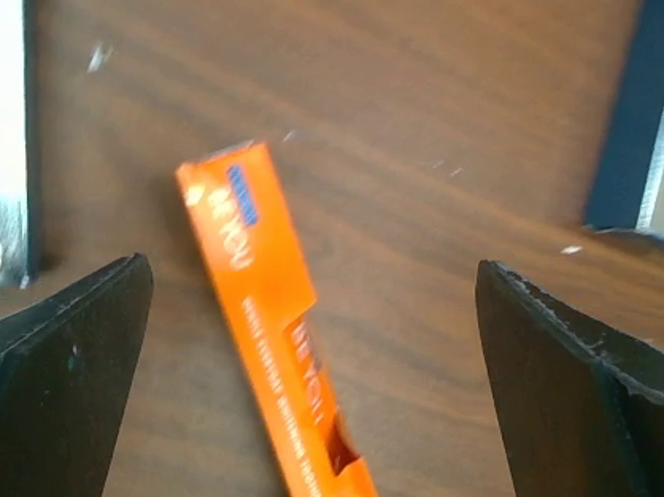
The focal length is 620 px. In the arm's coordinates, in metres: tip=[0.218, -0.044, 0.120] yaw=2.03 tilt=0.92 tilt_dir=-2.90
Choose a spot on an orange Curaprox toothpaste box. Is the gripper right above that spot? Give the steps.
Orange Curaprox toothpaste box: pixel (231, 189)
Spot straight below the gripper: (258, 253)
Offset right in the picture ~ -0.010 m
Offset up in the picture ~ 0.023 m
Picture right, in the arm's axes = (cos(yaw), sin(yaw)) = (cos(2.03), sin(2.03)) = (-0.443, 0.896)
Picture up, in the arm's axes = (-sin(yaw), cos(yaw)) = (-0.896, -0.443)
Move = offset right * picture right + offset up * picture up = -0.010 * (-0.443, 0.896) + 0.023 * (-0.896, -0.443) = (-0.016, -0.019) m
Goal = tip + move = (0.218, -0.044) + (-0.016, -0.019) = (0.202, -0.063) m
Distance to move = sqrt((-0.016)**2 + (-0.019)**2) = 0.025 m
Lined up (within 0.02 m)? 0.025 >= 0.02, so no
